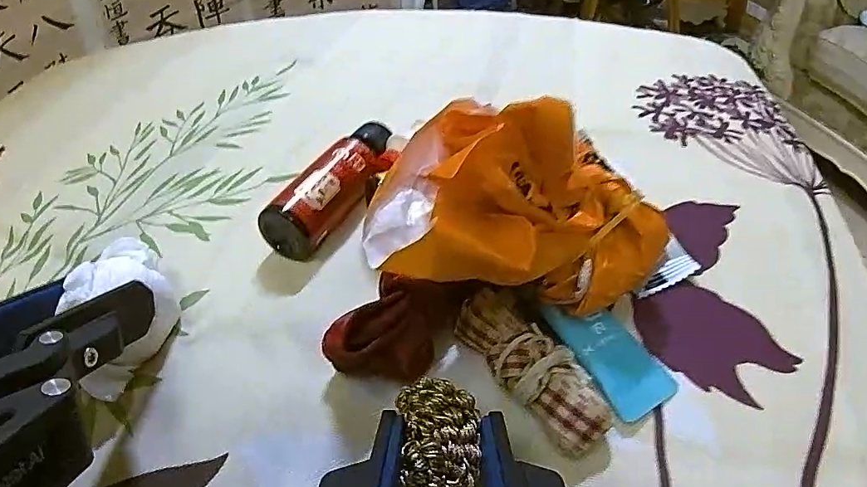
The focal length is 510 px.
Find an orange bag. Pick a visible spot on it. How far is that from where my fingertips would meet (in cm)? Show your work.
Where the fingertips would meet: at (448, 443), depth ≈ 12.9 cm
Orange bag: at (490, 195), depth ≈ 12.1 cm
Ahead = object depth - fingertip depth = 12.1 - 12.9 = -0.8 cm
Right of the fingertips ≈ 1.0 cm
Down from the fingertips ≈ -6.2 cm
Distance = √(ahead² + right² + down²) = √((-0.8)² + 1.0² + (-6.2)²) = 6.3 cm
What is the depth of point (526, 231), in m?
0.12
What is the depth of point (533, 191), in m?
0.13
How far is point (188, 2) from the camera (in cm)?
71.9
